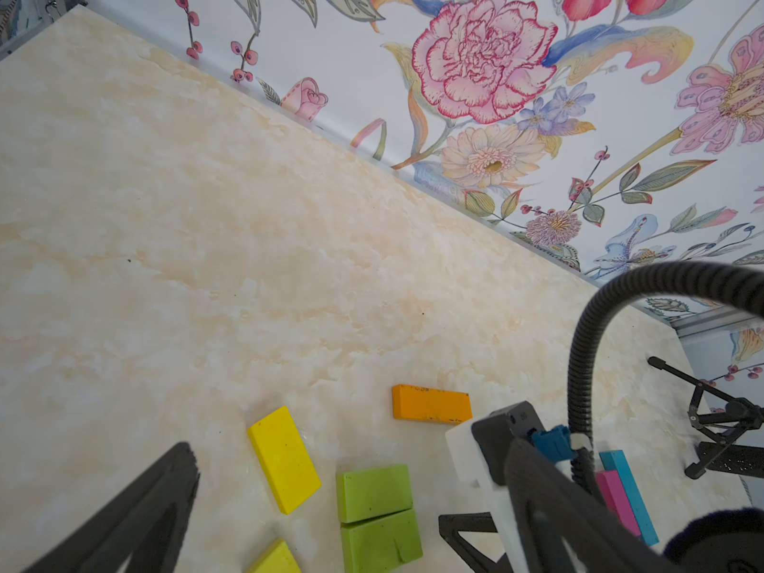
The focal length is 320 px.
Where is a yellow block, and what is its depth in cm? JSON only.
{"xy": [279, 446], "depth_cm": 23.2}
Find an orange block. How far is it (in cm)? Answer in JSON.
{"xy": [422, 404], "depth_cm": 30.2}
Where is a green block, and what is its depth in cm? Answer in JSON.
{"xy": [380, 542], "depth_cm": 23.6}
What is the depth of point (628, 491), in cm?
38.2
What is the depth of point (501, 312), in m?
0.44
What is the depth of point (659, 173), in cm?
45.1
